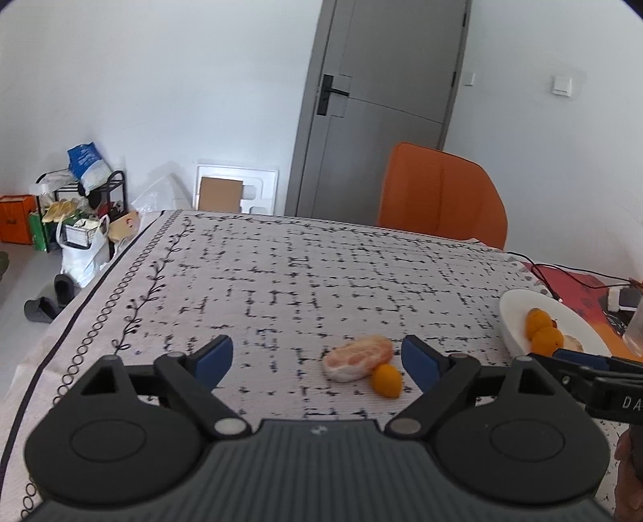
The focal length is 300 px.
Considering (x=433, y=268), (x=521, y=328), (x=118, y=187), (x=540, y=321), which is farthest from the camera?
(x=118, y=187)

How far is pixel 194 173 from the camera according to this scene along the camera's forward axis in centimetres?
154.3

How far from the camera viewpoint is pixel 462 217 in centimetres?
82.6

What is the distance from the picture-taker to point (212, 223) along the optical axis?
0.430 meters

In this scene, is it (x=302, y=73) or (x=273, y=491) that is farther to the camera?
(x=302, y=73)

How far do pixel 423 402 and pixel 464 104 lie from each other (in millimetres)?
1834

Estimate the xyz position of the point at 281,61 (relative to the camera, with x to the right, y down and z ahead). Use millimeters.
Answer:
(-194, -1089, 1296)

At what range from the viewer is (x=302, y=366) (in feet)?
0.756

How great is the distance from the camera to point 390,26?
122.7cm

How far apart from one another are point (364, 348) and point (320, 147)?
1.520 meters

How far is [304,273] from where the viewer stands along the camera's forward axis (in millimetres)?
352

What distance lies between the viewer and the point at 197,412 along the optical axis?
62 mm

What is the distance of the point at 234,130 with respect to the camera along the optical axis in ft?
4.790

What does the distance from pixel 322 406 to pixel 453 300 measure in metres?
0.234

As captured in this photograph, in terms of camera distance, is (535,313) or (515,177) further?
(515,177)

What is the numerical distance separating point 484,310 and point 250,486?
38.3cm

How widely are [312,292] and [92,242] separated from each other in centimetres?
140.9

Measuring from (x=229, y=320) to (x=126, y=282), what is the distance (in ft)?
0.422

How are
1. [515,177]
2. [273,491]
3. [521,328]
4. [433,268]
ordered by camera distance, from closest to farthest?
[273,491] < [521,328] < [433,268] < [515,177]

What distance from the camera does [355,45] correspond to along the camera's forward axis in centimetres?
128.1

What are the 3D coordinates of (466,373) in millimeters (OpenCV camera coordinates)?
(46, 33, 81)

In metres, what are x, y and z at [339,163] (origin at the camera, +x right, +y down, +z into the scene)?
(0.117, -0.595, 1.624)

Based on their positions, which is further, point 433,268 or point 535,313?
point 433,268
